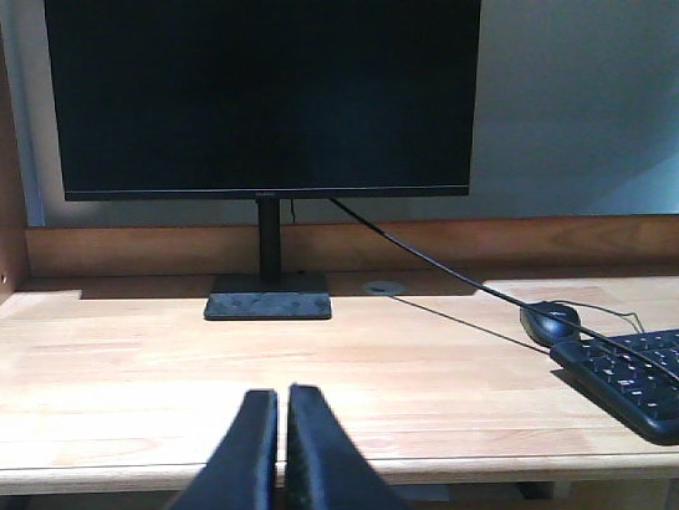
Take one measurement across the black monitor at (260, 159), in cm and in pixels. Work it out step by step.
True size ≈ 53.1 cm
Opposite edges: (60, 159), (470, 159)
Apparent size = 470 - 60 = 410 px
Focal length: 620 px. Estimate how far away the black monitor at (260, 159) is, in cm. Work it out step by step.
Depth = focal length · true size / apparent size = 620 · 53.1 / 410 = 80.3 cm
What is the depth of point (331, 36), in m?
0.765
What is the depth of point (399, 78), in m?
0.777
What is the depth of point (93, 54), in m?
0.768
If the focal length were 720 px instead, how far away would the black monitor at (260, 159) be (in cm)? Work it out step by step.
Depth = focal length · true size / apparent size = 720 · 53.1 / 410 = 93.2 cm
